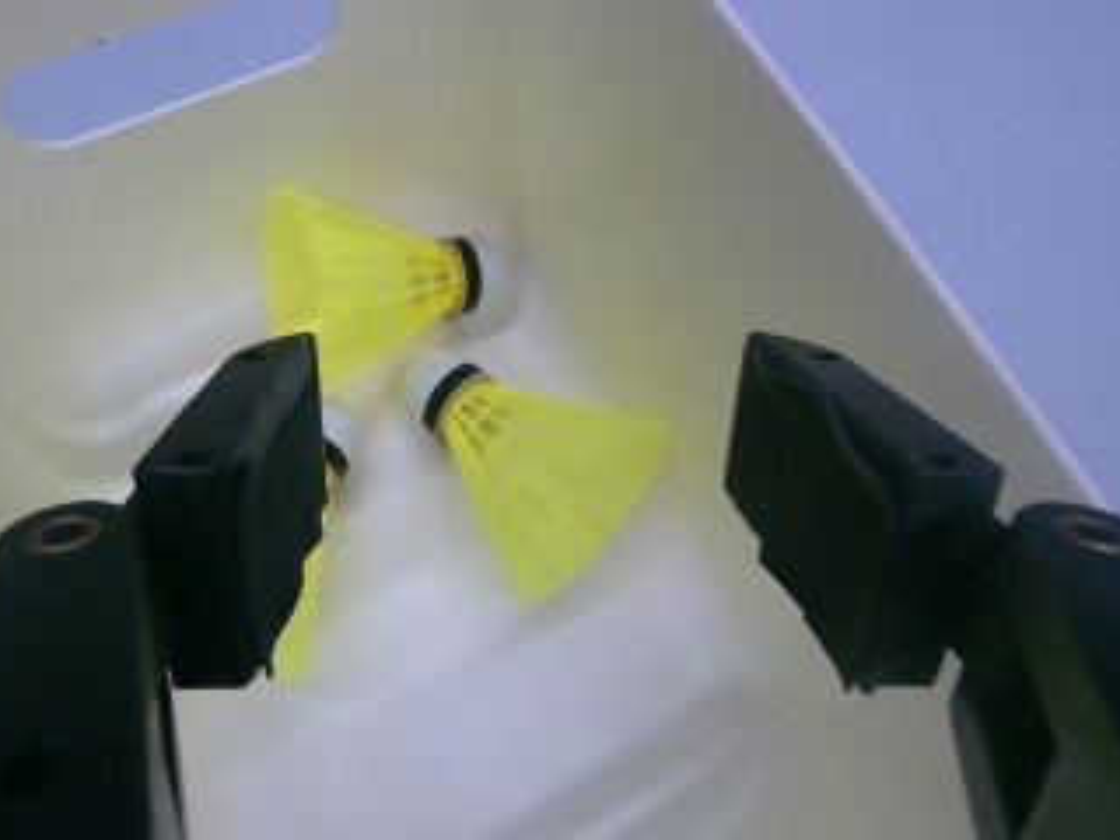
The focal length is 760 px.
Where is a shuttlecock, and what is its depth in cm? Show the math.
Position in the image: (365, 281)
Edges: (360, 367), (394, 227)
Size in pixels = sqrt((394 - 360)**2 + (367 - 227)**2) = 144 px
Actual size ~ 4.5 cm
Depth = focal length * actual size / size in pixels = 760 * 4.5 / 144 = 23.8 cm
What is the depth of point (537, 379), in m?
0.270
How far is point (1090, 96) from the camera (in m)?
0.334
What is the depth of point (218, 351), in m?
0.264
